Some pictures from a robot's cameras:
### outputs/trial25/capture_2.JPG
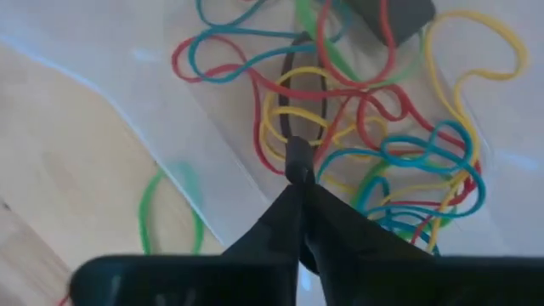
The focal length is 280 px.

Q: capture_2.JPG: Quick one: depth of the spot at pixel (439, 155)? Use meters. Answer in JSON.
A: {"result_m": 0.146}
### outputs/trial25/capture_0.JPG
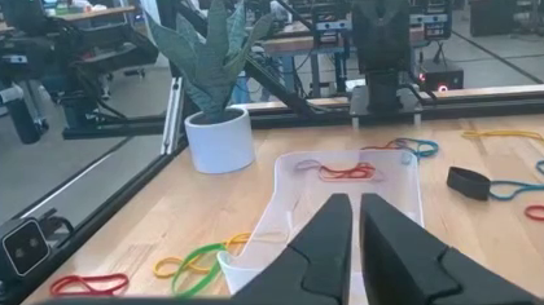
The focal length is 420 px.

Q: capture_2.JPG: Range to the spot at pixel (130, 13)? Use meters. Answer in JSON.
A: {"result_m": 0.140}
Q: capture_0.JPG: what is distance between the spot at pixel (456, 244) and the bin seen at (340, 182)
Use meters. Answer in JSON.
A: {"result_m": 0.186}
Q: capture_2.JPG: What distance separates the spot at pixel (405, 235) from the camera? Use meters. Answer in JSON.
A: {"result_m": 0.151}
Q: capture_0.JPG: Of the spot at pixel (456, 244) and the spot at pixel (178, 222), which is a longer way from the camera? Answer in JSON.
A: {"result": "spot at pixel (178, 222)"}
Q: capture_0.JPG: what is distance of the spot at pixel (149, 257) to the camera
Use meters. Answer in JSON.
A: {"result_m": 0.441}
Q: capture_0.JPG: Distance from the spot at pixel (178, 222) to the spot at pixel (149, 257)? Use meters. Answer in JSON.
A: {"result_m": 0.072}
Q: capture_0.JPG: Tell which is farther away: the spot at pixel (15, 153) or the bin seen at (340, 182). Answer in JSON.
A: {"result": "spot at pixel (15, 153)"}
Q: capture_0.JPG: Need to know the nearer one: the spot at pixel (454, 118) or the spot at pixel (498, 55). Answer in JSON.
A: {"result": "spot at pixel (454, 118)"}
